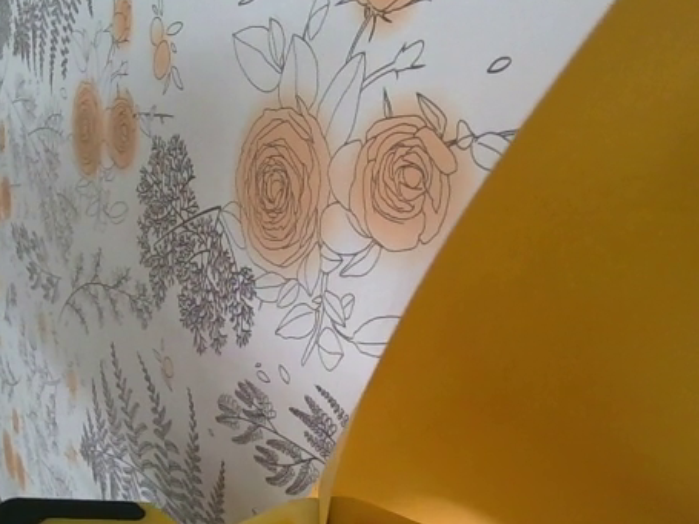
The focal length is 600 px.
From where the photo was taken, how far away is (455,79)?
0.107m

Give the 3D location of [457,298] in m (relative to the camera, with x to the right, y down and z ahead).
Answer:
(0.019, 0.007, 0.105)

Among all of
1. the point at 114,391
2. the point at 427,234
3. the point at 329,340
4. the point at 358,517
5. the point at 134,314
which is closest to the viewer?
the point at 358,517

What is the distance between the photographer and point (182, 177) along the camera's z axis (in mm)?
189

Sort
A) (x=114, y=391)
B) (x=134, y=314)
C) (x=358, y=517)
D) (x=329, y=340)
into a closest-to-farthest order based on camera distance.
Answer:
1. (x=358, y=517)
2. (x=329, y=340)
3. (x=134, y=314)
4. (x=114, y=391)

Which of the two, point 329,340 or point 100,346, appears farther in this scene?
point 100,346

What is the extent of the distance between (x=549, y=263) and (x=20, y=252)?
0.362m

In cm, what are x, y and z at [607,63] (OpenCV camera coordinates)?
(3.5, -2.7, 8.6)

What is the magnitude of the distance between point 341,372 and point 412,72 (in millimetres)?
64

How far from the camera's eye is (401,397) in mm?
115

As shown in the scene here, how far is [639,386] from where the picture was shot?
0.272 feet

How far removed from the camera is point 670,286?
80 mm

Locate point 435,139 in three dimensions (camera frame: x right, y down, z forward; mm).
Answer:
(15, -22, 110)

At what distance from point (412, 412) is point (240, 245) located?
0.074 metres

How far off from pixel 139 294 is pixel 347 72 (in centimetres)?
13.4

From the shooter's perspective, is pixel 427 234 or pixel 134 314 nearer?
pixel 427 234

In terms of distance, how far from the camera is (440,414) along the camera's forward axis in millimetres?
108

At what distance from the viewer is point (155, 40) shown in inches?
7.76

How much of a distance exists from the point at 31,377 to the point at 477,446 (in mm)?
353

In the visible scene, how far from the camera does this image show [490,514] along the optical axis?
101 millimetres

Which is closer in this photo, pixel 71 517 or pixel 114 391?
pixel 71 517

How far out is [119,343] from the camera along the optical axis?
0.242 metres

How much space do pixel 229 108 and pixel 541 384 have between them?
0.112 m
